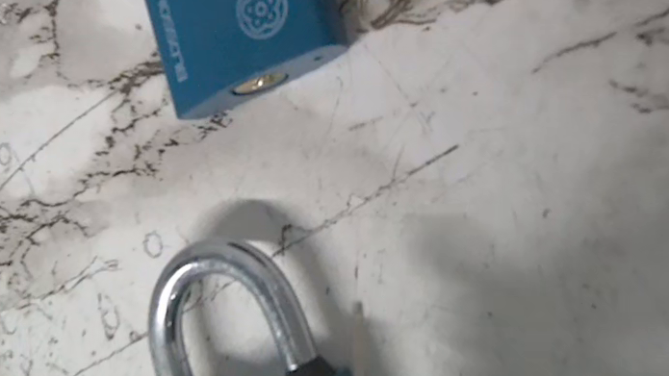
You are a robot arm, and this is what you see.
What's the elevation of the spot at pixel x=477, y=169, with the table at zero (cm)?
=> 0.0 centimetres.
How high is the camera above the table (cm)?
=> 11.0 centimetres.
